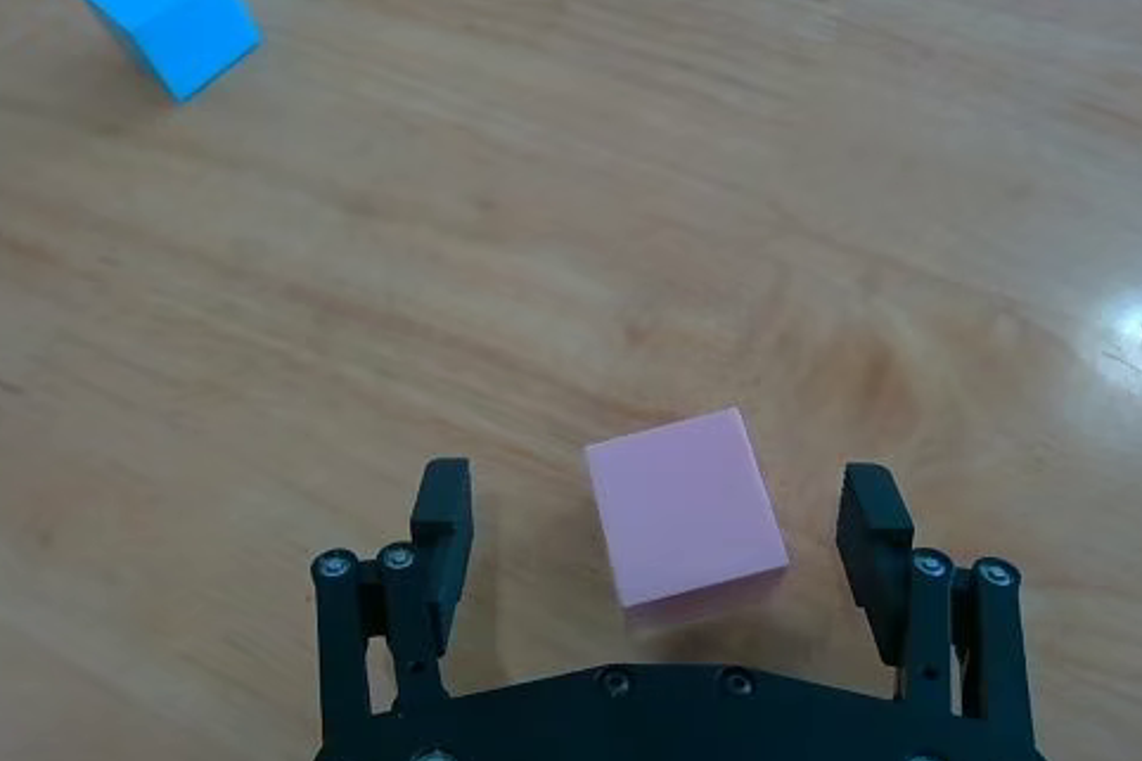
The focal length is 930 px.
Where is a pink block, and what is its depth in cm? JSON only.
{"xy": [685, 506], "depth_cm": 16.5}
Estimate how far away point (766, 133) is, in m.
0.243
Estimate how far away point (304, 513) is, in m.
0.202
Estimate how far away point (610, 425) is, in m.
0.207
